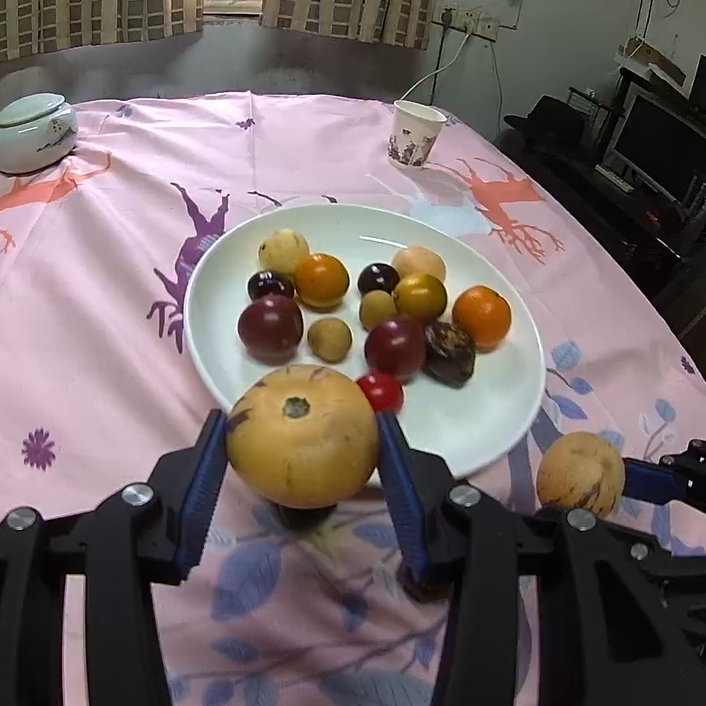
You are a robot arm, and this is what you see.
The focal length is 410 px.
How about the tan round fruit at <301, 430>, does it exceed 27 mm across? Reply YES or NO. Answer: YES.
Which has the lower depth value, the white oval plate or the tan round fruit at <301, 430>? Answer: The tan round fruit.
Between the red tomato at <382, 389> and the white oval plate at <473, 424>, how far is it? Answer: Around 74 mm.
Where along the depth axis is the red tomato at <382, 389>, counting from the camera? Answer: Around 225 mm.
